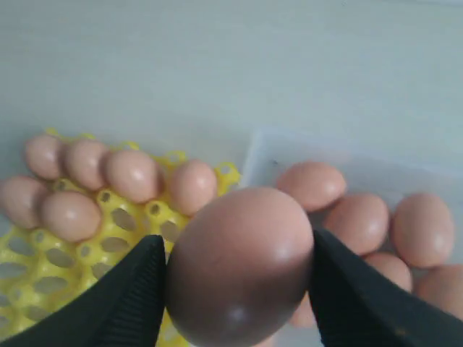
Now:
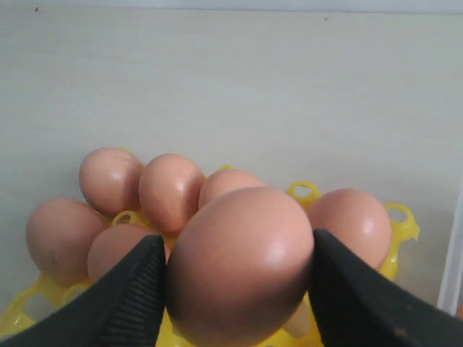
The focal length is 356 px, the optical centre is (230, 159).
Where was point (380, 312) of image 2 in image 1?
on the gripper
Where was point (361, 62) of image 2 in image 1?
[229, 41]
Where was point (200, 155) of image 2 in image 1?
[114, 125]
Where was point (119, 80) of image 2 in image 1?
[40, 57]
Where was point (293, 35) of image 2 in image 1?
[180, 12]
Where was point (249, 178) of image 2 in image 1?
[135, 156]
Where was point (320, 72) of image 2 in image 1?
[199, 50]
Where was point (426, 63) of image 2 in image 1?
[272, 43]
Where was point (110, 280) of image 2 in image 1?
on the gripper
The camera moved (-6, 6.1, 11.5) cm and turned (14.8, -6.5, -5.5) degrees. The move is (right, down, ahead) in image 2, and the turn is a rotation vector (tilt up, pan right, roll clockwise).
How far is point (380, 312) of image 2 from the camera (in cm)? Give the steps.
In image 1: it moves with the camera, so can't triangulate
Depth by eye ≈ 7.1 cm
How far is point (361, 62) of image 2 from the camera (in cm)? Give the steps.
In image 1: (229, 41)
Lens distortion: small
Without the rotation = (229, 41) rotated by (-14.8, 6.5, 5.5) degrees = (275, 139)
Parallax in x = 275 - 361 = -86 px
Pixels from centre = 275 - 230 = 45 px
Depth = (focal length · move right - pixels from centre · move ahead) / parallax = (356 · (-6) - 45 · 11.5) / (-86) = (-2136 - 517.5) / (-86) = -2653.5 / (-86) = 30.9 cm
